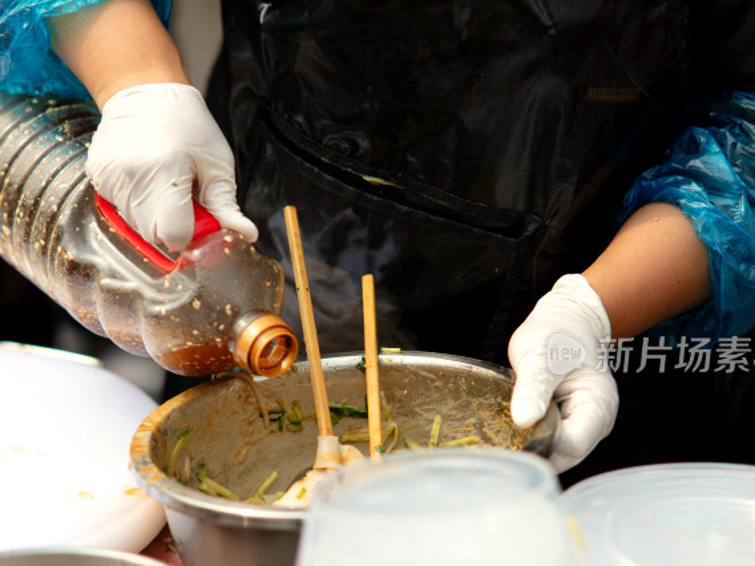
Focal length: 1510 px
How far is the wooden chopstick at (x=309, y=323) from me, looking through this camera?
100.3 cm
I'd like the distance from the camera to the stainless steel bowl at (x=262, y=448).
103.8 cm
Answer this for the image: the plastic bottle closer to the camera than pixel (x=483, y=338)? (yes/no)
yes
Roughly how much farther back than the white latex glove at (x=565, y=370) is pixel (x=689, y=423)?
34.2 cm
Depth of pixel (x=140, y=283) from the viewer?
101.2 cm
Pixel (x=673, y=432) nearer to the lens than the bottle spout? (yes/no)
no
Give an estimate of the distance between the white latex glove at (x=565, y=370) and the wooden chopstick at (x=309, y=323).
17.1 cm
